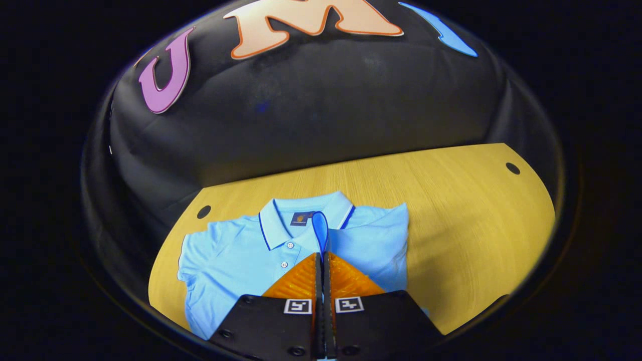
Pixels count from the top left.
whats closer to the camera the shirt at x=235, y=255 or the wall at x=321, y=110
the shirt
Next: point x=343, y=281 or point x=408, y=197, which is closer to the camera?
point x=343, y=281
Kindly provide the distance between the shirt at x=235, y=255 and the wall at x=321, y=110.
about 33.9 cm
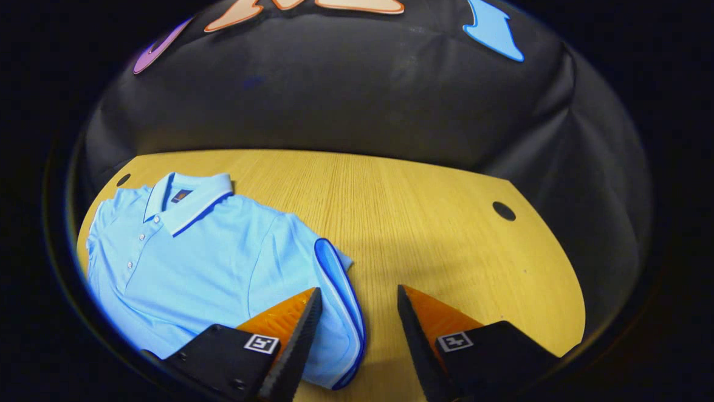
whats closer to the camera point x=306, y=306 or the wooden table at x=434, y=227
point x=306, y=306
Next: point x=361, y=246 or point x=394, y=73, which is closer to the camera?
point x=361, y=246
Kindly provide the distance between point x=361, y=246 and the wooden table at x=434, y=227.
about 9.5 cm
